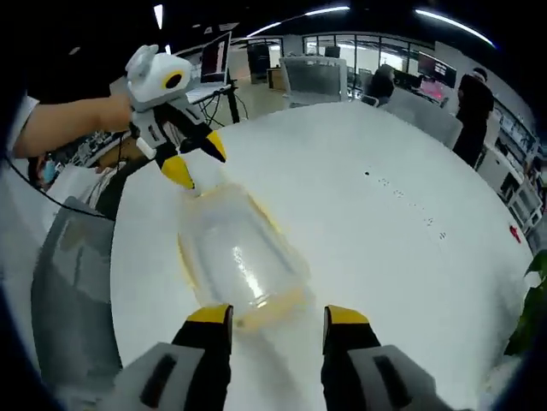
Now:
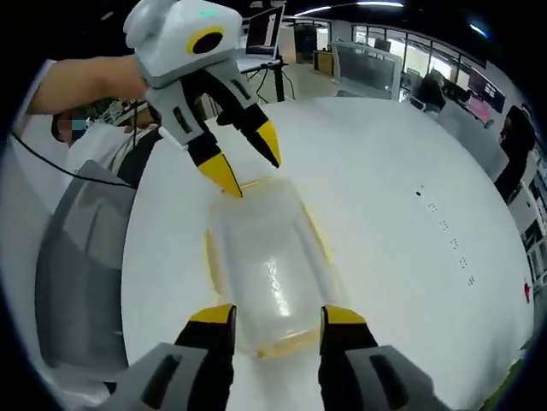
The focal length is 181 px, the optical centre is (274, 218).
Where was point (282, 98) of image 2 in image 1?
[237, 120]
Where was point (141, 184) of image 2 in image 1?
[119, 210]
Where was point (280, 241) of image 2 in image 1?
[241, 232]
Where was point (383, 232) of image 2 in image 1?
[333, 209]
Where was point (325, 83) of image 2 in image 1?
[278, 99]
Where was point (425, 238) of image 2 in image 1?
[378, 207]
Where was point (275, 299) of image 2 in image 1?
[243, 280]
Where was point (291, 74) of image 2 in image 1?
[246, 95]
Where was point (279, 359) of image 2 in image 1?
[257, 335]
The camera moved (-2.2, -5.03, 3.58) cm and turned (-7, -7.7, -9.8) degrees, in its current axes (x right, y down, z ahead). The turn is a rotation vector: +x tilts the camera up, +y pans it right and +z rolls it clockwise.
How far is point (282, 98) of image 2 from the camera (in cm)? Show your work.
In image 1: (237, 120)
Lens distortion: too large to triangulate
Depth by eye ≈ 71.7 cm
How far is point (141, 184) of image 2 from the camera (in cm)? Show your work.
In image 1: (119, 210)
Lens distortion: too large to triangulate
Depth by eye ≈ 36.3 cm
